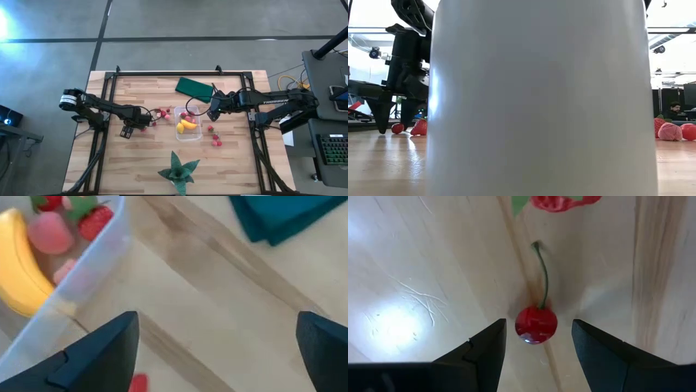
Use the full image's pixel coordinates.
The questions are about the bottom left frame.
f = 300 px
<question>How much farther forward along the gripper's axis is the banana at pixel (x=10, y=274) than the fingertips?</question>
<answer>4 inches.</answer>
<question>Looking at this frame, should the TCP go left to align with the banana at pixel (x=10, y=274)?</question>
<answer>Yes.</answer>
